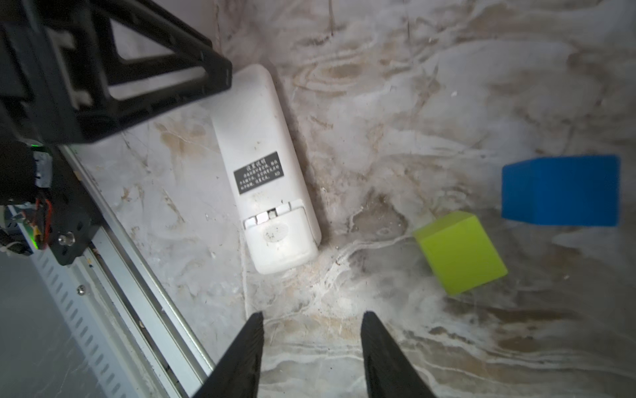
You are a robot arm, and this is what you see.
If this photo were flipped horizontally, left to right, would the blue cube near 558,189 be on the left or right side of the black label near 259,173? left
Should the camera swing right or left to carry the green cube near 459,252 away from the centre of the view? left
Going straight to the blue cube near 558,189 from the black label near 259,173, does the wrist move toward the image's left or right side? right
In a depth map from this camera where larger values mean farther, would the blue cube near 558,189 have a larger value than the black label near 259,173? no
